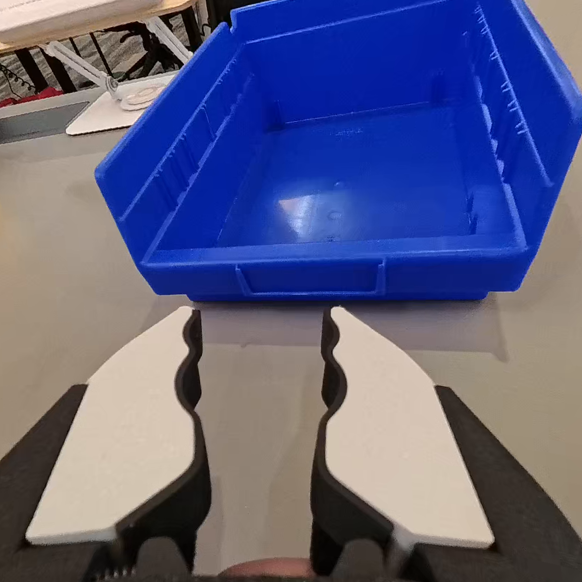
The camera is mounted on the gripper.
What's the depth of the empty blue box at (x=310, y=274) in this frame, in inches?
8.3
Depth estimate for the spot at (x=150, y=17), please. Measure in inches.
17.6
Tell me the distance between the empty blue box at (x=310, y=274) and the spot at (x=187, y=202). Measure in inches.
4.7
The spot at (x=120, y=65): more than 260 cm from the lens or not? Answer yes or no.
Yes
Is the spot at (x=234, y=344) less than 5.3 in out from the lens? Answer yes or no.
No
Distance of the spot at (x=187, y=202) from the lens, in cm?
28.0
